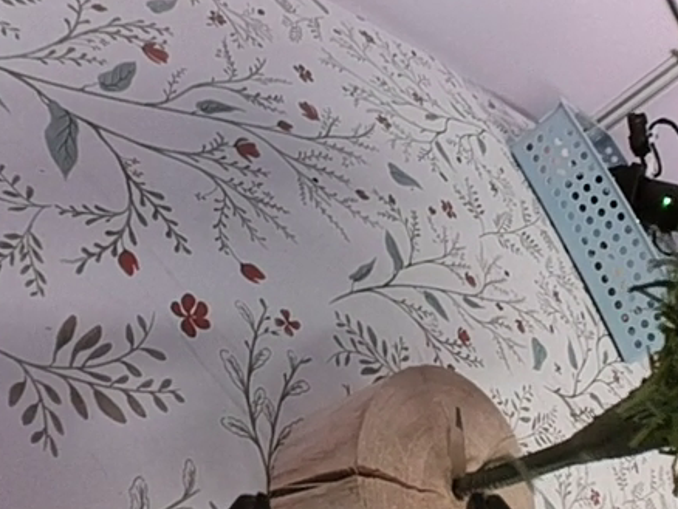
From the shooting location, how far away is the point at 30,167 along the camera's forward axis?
0.177m

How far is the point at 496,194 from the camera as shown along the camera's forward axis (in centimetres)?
46.1

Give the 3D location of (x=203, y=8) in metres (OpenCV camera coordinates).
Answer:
(-0.089, -0.158, 0.309)

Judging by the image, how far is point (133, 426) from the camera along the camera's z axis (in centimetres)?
15.8

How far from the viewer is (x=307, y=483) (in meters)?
0.160

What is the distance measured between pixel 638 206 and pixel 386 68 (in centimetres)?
34.3

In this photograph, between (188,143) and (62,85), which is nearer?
(62,85)

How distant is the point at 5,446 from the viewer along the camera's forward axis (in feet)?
0.415

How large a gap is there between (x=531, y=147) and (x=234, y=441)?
470 millimetres

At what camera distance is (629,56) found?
682mm

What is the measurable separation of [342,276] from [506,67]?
51.1 centimetres

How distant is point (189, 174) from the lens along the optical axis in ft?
0.759

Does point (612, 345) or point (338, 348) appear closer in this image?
point (338, 348)

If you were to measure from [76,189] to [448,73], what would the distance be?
469 millimetres

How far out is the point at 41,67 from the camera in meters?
0.201

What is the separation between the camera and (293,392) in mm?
207

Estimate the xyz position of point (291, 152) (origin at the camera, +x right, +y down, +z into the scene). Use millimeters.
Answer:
(-27, -57, 290)

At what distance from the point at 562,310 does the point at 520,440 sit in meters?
0.176

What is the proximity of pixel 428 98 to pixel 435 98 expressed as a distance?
0.063ft

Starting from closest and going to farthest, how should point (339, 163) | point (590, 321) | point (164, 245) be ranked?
point (164, 245), point (339, 163), point (590, 321)

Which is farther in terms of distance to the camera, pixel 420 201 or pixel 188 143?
pixel 420 201

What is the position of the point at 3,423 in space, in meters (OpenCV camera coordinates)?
(-0.100, 0.050, 0.130)

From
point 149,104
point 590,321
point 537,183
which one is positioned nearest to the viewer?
point 149,104
